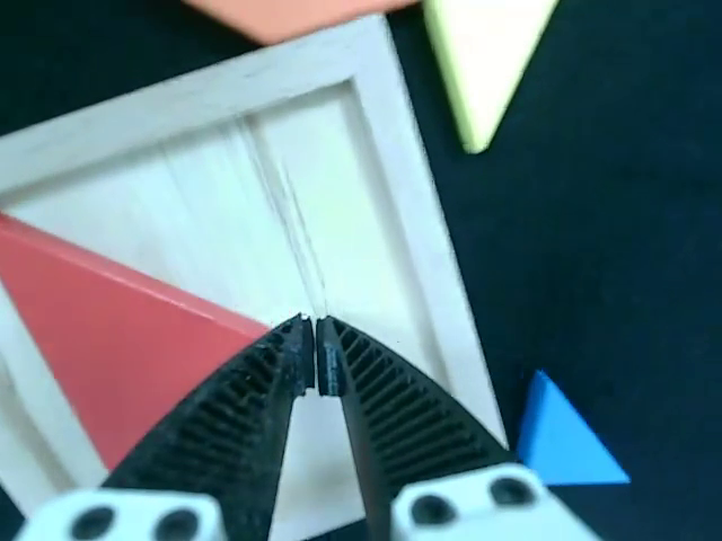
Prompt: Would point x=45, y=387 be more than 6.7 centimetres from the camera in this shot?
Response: yes

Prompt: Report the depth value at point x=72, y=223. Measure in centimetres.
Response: 12 centimetres

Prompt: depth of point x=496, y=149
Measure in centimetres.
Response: 12 centimetres

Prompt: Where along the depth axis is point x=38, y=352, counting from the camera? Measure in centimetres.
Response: 13 centimetres

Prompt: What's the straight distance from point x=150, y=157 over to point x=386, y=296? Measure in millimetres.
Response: 66 millimetres

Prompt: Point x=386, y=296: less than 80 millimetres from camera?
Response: no

